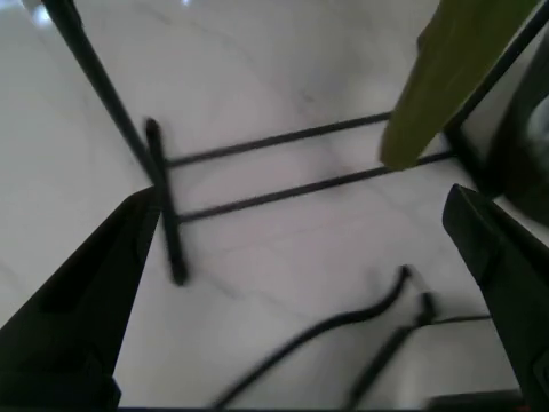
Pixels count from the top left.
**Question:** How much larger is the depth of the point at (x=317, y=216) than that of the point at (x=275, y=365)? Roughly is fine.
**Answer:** About 13 cm

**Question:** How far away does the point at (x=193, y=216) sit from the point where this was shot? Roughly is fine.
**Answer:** About 81 cm

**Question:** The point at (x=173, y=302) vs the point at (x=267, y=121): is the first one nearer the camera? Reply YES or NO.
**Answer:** YES

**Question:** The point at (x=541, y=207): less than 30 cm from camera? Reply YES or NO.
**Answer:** NO

